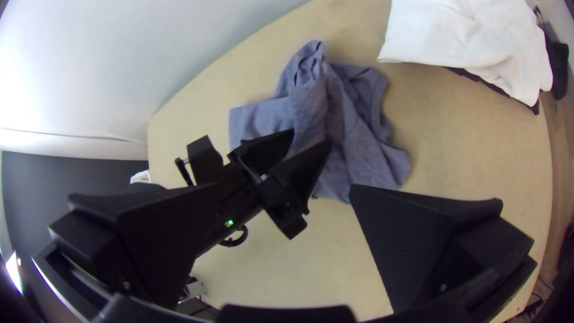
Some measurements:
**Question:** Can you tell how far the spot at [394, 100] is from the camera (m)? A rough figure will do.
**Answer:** 0.27 m

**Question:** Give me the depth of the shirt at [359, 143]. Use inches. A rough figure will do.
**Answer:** 11 in

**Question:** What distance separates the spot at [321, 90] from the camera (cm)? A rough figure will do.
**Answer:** 25 cm

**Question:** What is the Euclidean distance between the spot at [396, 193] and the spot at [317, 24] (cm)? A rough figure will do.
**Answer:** 37 cm

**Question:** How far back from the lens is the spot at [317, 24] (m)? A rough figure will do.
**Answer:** 0.35 m

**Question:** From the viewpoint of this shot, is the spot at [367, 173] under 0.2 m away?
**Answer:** no

